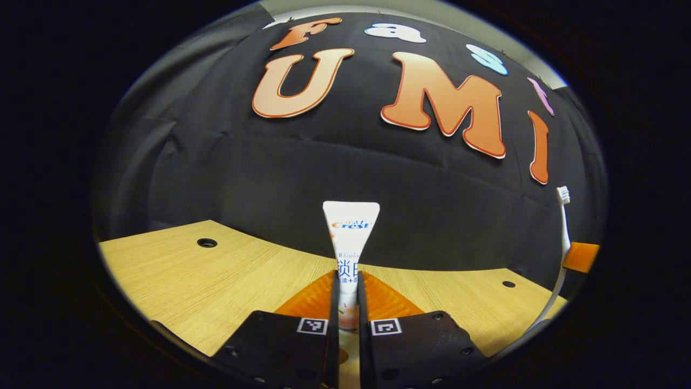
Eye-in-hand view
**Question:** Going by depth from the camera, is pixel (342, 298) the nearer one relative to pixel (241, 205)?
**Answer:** yep

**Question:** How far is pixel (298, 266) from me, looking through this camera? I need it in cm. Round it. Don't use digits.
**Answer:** forty centimetres

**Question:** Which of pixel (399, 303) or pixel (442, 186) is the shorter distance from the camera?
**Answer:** pixel (399, 303)

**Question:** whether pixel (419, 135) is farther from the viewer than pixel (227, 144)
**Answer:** nope

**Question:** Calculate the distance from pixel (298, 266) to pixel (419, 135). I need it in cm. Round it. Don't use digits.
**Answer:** forty-eight centimetres

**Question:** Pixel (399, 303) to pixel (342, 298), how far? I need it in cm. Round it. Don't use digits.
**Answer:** four centimetres

